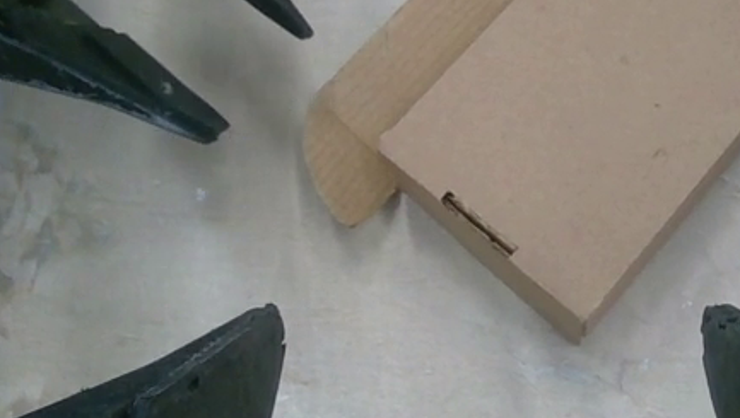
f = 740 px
1. I need to know which is nearer the camera, the point at 207,381 or the point at 730,198.
the point at 207,381
2. Measure how far the point at 182,179 and the point at 376,48 are from each other.
about 100 mm
3. Order the point at 715,99 and the point at 467,413 by distance to the camera: which is closest?
the point at 715,99
4. farther from camera: the point at 469,417 or the point at 182,179?
the point at 182,179
5. What is the depth value of the point at 376,48?
about 294 mm
6. Distance, the point at 207,381 to the point at 715,99?
about 184 mm
7. Give me the direct distance from the point at 730,198 to the point at 469,417.
about 128 mm
